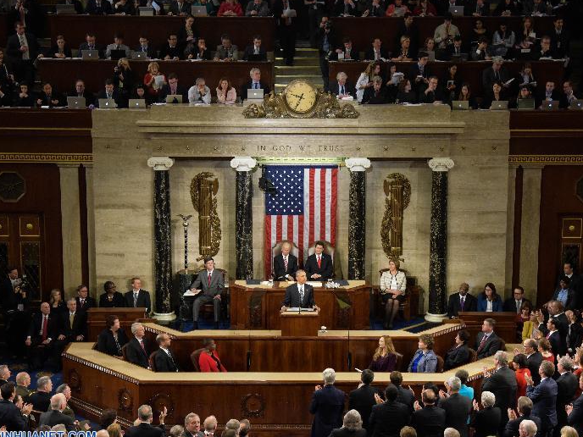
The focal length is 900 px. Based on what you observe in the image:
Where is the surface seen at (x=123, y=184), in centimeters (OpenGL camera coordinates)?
(-353, 72, -1902)

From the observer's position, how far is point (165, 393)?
13689 mm

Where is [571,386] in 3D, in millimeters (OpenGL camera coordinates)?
(3838, -2305, -12303)

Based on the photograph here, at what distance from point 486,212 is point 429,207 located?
48.2 inches

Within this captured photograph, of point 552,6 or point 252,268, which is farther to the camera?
point 552,6

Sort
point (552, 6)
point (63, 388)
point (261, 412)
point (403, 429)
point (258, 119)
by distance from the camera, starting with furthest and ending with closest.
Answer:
1. point (552, 6)
2. point (258, 119)
3. point (261, 412)
4. point (63, 388)
5. point (403, 429)

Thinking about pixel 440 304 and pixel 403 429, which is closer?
pixel 403 429

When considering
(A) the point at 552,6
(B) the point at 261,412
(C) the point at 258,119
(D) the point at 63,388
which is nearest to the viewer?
(D) the point at 63,388

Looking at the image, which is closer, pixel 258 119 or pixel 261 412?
pixel 261 412

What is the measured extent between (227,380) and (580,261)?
922 centimetres

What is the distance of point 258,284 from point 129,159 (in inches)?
155

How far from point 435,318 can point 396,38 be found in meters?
6.44

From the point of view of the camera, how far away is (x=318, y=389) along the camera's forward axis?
12.1 metres

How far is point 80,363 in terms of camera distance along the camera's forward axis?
15.1 metres

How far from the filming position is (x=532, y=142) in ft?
61.6

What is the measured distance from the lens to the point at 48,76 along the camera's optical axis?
19.5m

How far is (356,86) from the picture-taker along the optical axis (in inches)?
754

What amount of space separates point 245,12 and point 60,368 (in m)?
9.59

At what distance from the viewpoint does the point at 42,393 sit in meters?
12.3

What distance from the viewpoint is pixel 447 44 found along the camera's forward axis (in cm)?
2023

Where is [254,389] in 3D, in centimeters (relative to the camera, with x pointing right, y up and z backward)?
(-56, -261, -1374)

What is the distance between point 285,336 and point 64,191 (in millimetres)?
6533

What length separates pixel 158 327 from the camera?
1643 cm
